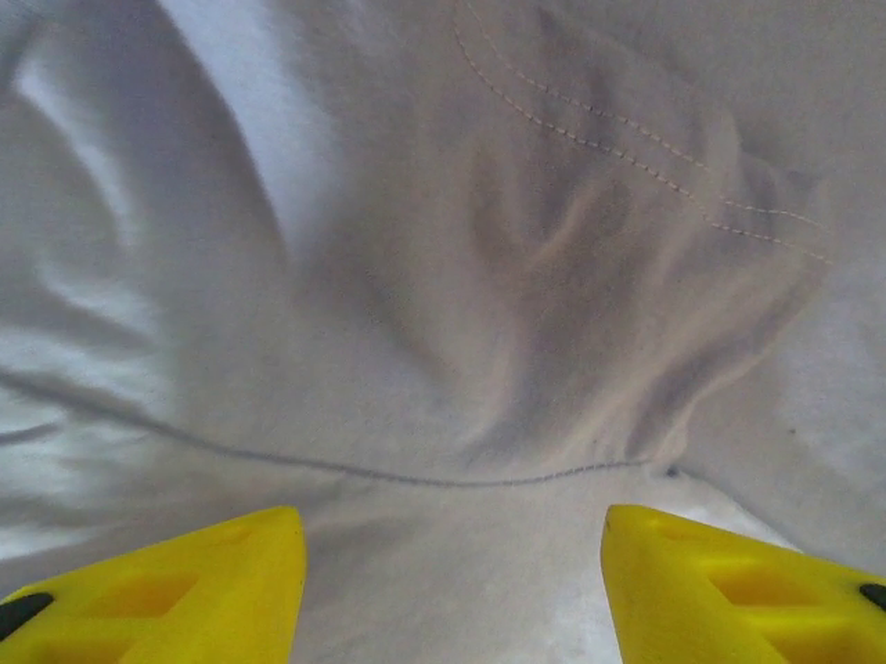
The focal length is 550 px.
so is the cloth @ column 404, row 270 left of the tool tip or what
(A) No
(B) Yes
B
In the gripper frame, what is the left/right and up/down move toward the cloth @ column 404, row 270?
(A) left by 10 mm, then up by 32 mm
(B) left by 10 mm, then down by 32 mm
A
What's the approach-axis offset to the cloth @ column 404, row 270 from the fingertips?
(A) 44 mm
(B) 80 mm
A
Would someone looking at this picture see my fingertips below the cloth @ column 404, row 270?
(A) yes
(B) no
A
